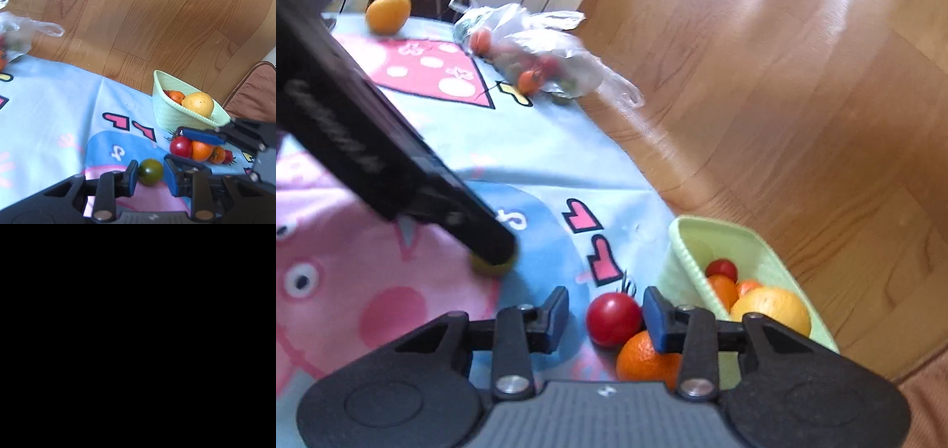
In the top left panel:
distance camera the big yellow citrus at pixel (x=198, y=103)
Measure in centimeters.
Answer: Approximately 27.5 centimeters.
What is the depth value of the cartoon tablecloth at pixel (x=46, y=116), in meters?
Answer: Approximately 0.175 meters.
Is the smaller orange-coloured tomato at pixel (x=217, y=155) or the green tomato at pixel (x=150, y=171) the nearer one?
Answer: Going with the green tomato.
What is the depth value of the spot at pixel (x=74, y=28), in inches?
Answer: I'd say 12.3 inches.
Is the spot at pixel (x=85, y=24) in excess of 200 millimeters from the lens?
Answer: yes
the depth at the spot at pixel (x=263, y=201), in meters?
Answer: Roughly 0.053 meters.
